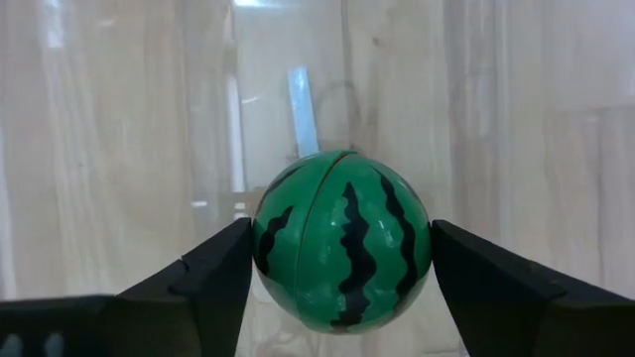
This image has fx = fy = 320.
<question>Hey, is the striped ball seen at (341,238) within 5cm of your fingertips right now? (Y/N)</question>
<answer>Y.</answer>
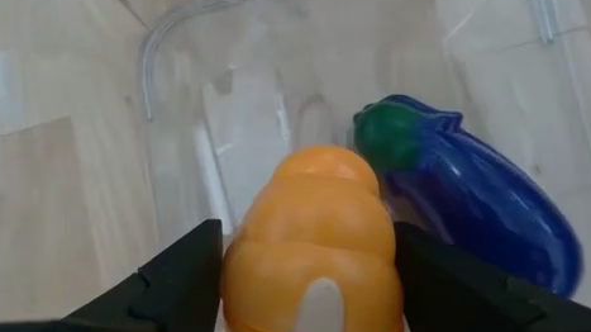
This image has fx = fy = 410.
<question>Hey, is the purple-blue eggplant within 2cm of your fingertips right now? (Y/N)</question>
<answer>N.</answer>
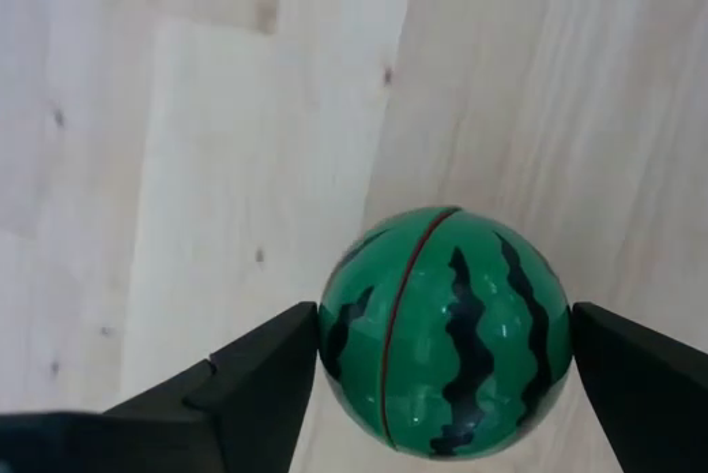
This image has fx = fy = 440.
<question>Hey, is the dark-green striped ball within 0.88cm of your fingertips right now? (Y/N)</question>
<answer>N.</answer>
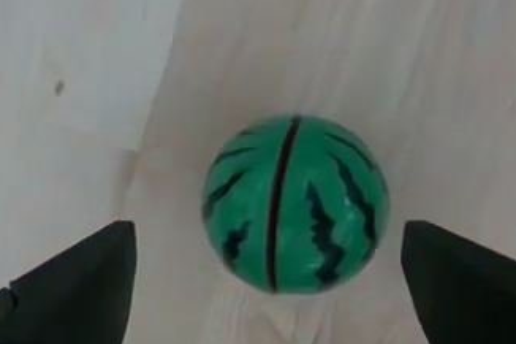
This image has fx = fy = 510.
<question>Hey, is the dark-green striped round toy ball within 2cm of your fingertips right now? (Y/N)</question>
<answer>N.</answer>
